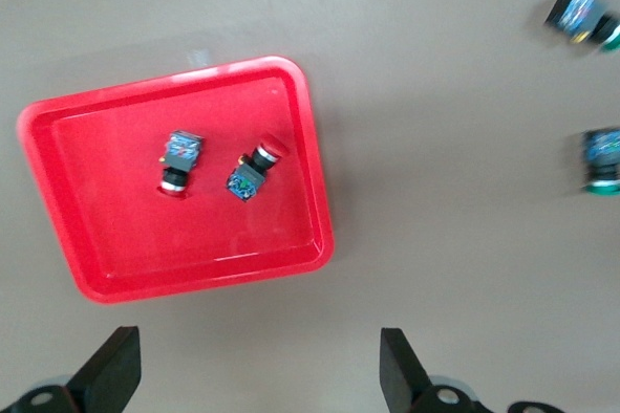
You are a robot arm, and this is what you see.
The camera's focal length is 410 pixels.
The sideways correction needed to align the end effector with the red tray at pixel (135,241) is 19 centimeters left.
The along-axis distance from the fingertips to the red tray at pixel (135,241) works out to 36 centimeters.
